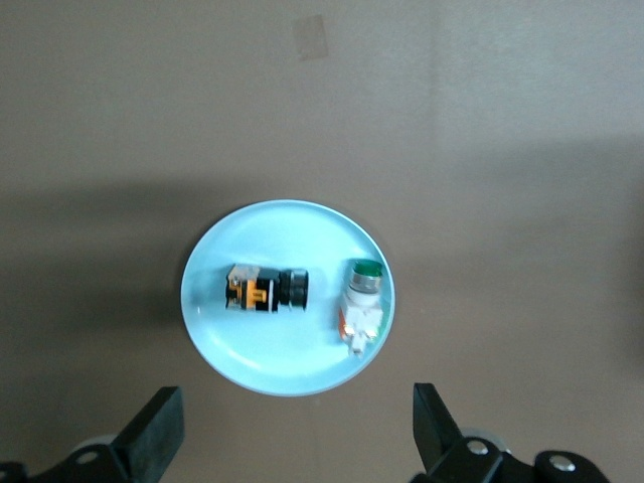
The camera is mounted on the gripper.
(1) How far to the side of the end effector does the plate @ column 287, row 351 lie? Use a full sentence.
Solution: Lining my fingers up with the plate takes a sideways move of 2.6 centimeters to the left.
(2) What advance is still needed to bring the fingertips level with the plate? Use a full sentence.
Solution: Along where the gripper points, the separation between its tips and the plate is 20.2 centimeters.
